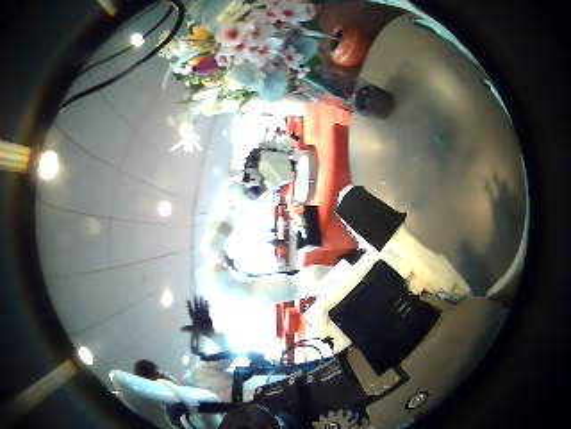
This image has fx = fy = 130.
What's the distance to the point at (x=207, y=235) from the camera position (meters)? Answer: about 0.483 m
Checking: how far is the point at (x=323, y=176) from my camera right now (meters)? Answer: about 1.128 m
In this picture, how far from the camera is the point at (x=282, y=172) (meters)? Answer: about 0.402 m
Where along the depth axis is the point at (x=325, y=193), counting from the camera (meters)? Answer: about 1.083 m
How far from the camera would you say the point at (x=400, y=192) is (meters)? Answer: about 0.298 m
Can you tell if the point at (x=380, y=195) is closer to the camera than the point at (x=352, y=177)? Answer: yes
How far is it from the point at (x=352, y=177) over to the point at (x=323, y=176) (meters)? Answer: about 0.613 m
